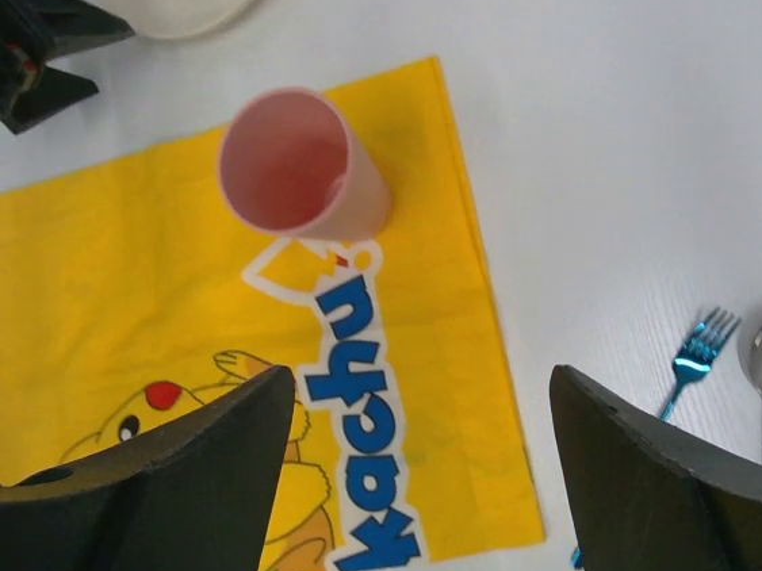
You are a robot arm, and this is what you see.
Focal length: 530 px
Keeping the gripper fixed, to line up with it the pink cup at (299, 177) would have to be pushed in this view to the right.
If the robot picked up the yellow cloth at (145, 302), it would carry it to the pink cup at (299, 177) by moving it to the right in the frame.
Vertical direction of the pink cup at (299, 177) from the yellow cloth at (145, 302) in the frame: up
